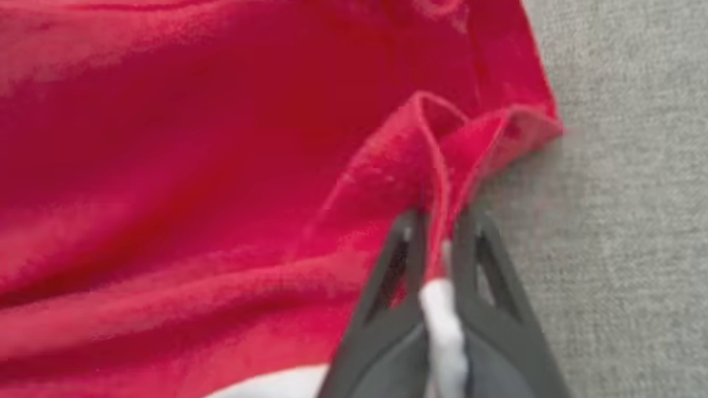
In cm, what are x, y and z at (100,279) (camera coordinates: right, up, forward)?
(-5.6, -1.8, 14.7)

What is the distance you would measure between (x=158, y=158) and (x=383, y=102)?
0.154 ft

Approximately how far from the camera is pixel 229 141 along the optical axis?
0.426 feet

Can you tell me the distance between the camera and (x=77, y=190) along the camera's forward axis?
0.447 feet

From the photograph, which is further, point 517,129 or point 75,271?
point 75,271

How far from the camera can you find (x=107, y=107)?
0.12 metres

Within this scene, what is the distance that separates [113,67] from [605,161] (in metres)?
0.10

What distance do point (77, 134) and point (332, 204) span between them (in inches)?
1.97

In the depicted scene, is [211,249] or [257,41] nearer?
[257,41]

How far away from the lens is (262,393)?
0.400 feet

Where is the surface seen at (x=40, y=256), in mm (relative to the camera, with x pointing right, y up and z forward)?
(-66, -12, 142)

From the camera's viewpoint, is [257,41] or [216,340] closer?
[257,41]

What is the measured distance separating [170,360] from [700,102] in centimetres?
12.6

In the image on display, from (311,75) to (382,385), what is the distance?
66mm

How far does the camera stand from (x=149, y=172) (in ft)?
0.44

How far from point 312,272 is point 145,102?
45mm

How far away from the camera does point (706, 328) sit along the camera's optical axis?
0.11m

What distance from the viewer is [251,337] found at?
0.13 metres

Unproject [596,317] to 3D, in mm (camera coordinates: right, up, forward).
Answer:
(45, -22, 115)

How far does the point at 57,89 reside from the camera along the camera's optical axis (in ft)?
0.39

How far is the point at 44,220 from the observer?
141mm
